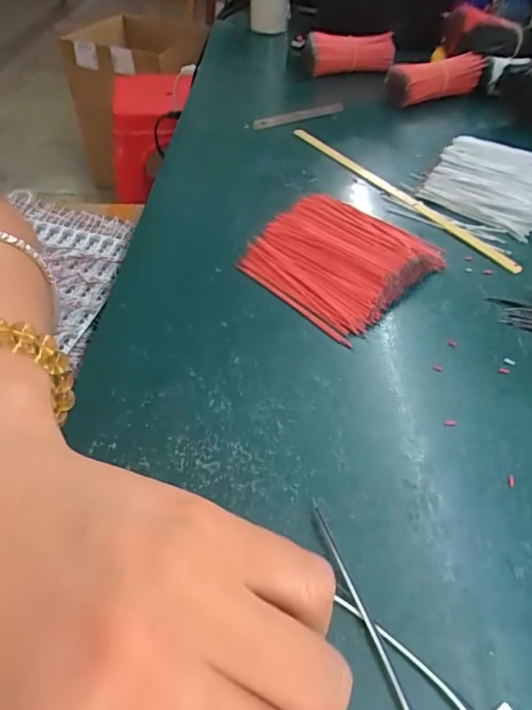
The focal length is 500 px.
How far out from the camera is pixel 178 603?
0.096 metres

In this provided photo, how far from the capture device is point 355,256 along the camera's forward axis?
286 mm

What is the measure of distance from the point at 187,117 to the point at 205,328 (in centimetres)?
27.8

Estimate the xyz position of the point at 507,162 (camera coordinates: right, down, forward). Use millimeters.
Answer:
(178, -142, 370)

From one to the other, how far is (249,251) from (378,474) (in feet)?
0.510

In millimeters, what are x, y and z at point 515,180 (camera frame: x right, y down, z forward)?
(176, -123, 353)

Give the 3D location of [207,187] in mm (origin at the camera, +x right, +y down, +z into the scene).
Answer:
(-44, -124, 371)

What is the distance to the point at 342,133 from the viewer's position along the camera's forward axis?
18.41 inches

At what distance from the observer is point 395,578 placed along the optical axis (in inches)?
6.89

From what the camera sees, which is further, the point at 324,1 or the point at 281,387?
the point at 324,1

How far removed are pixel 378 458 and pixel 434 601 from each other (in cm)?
5.8

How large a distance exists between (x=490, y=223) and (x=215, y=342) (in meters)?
0.211

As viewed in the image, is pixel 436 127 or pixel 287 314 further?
pixel 436 127

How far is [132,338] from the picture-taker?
0.825 ft

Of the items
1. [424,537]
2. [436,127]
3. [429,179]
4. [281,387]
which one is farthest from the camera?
[436,127]

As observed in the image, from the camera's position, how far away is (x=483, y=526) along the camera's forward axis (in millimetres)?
189

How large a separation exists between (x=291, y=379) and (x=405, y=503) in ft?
0.247

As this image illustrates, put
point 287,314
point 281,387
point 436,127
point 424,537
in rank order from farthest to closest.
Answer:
point 436,127
point 287,314
point 281,387
point 424,537

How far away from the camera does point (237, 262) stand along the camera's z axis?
0.298 meters

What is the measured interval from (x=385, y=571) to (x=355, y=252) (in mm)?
175

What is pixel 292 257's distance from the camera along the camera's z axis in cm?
29.3

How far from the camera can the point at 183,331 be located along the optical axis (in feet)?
0.848

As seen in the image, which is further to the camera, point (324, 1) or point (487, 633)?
point (324, 1)
